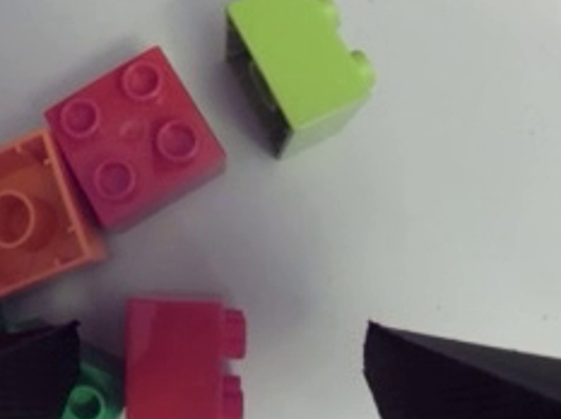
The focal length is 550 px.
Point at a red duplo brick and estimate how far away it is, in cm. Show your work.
Pixel: (136, 138)
Opposite edges: (72, 176), (194, 104)
Size in the image = sqrt((194 - 72)^2 + (176 - 104)^2) = 142 px
True size: about 3.2 cm
Distance from the camera = focal length * true size / size in the image = 550 * 3.2 / 142 = 12.4 cm
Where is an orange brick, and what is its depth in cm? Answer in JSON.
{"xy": [22, 237], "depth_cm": 11.4}
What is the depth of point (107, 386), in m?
0.113
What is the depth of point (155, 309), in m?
0.104
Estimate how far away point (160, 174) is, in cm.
11.9
